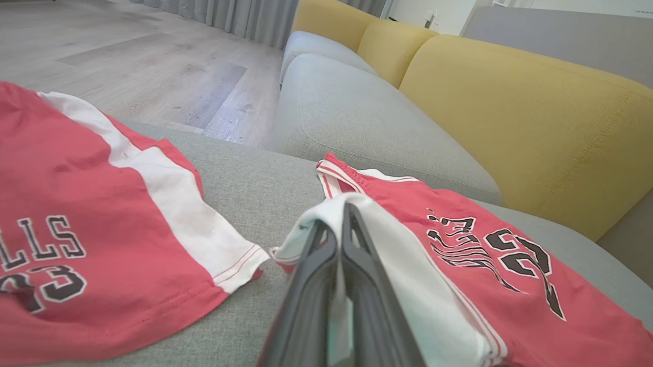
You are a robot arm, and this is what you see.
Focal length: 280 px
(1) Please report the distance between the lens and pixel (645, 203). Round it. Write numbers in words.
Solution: sixty-six centimetres
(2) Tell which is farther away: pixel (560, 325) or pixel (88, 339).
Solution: pixel (560, 325)
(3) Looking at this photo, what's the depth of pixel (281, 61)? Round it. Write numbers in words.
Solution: two hundred seventy-three centimetres
